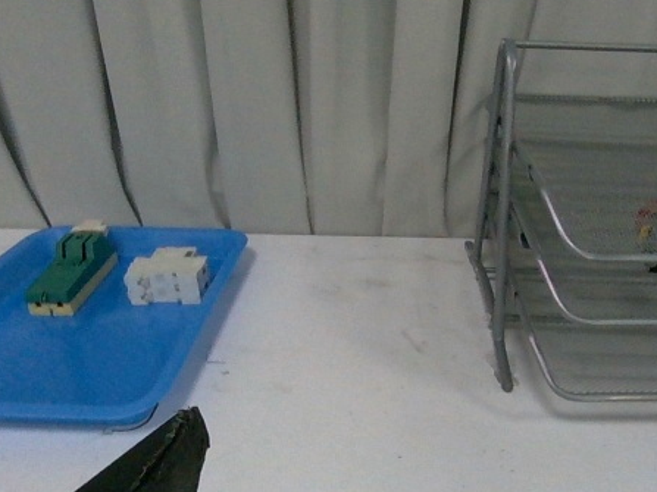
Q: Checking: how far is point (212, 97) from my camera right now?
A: About 67.7 centimetres
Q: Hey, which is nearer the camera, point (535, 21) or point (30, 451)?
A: Point (30, 451)
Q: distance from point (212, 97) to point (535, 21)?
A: About 35.4 centimetres
